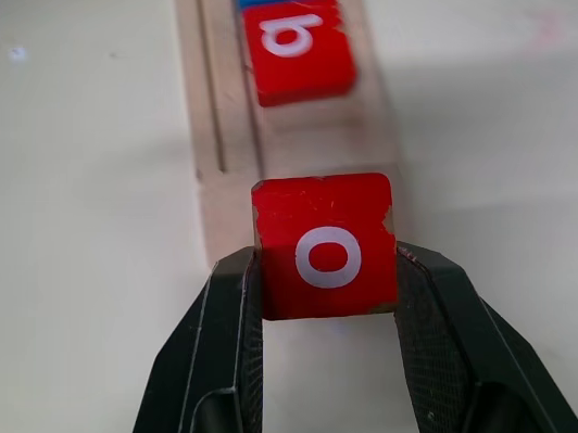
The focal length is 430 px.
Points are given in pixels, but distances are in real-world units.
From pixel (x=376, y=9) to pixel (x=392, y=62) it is 2.3 centimeters.
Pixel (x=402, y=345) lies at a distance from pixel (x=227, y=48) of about 11.6 centimeters.
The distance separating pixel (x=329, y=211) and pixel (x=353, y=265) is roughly 1.3 centimeters.
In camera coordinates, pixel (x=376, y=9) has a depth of 16.5 centimeters.
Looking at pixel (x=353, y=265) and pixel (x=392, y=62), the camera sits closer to pixel (x=353, y=265).
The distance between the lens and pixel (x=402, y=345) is 9.1 centimeters.
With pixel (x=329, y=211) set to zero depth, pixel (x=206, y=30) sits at 5.6 centimeters.
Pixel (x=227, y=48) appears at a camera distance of 15.2 centimeters.
